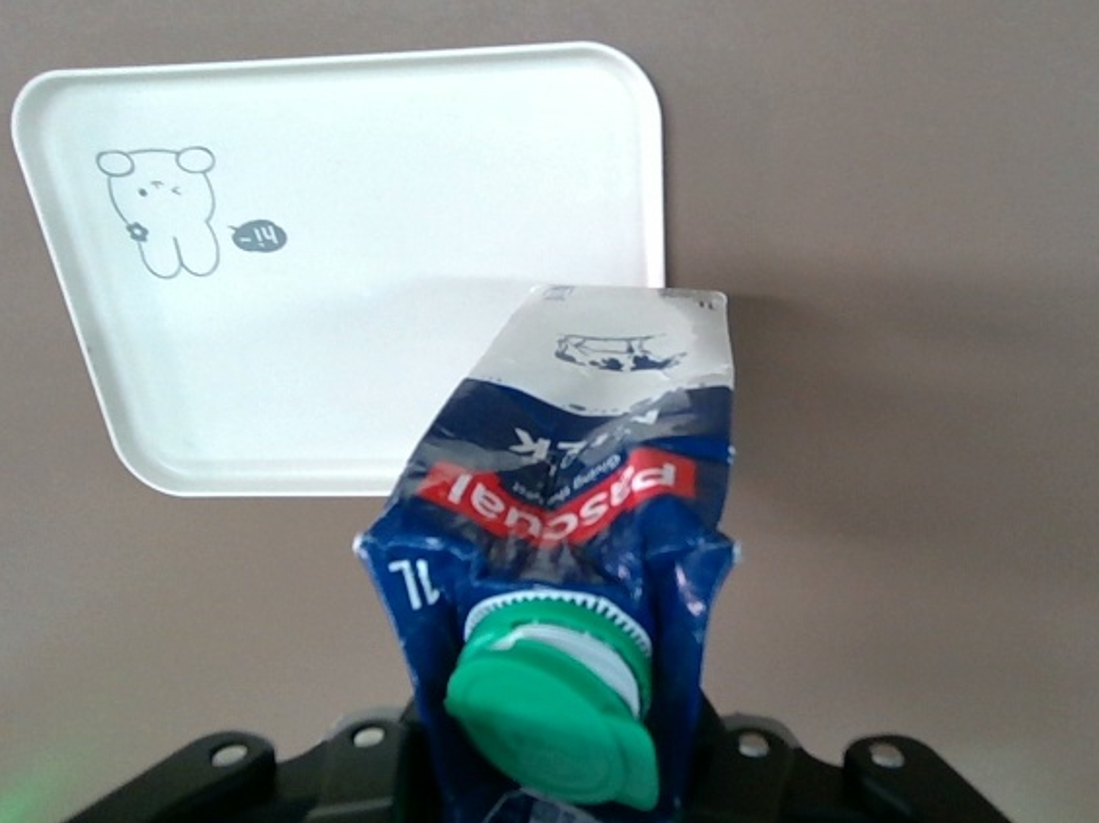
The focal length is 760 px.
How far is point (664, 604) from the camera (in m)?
0.12
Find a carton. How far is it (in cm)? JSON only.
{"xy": [568, 485], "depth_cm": 14.2}
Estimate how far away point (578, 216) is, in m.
0.36
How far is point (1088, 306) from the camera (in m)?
0.36
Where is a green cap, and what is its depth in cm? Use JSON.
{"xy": [549, 699], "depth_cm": 10.9}
